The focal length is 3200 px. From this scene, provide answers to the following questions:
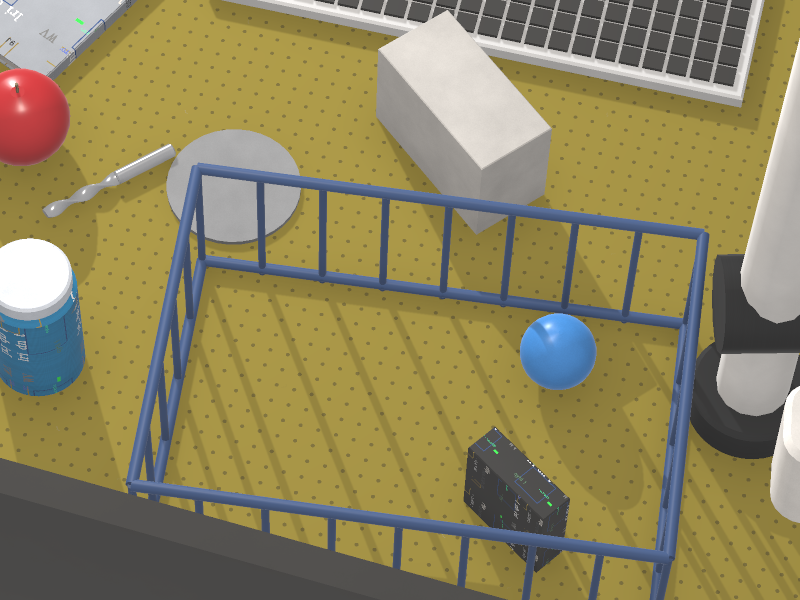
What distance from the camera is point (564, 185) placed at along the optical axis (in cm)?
247.8

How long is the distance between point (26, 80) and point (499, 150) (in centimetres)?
36.6

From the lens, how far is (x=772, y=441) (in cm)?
233.4

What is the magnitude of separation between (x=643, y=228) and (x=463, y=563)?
28.2cm

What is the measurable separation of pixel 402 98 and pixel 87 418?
343 millimetres

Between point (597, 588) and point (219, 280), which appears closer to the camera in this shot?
point (597, 588)

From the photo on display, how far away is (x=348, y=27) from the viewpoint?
255.1cm

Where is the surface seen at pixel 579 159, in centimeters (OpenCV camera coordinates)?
(14.0, -10.9, 249.1)

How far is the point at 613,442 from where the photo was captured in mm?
2362

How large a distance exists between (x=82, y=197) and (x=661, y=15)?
483 millimetres

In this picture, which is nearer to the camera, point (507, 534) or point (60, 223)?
point (507, 534)

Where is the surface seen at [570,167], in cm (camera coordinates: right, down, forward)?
(13.2, -10.3, 248.7)

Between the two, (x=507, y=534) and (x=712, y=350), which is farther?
(x=712, y=350)

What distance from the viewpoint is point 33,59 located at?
2.51m

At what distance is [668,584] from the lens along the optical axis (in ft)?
7.56

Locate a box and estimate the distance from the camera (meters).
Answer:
(461, 118), 2.397 meters

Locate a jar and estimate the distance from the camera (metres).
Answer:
(39,319), 2.279 metres

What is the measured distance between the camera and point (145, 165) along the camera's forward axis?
246.7 cm

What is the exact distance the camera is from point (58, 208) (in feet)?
8.03
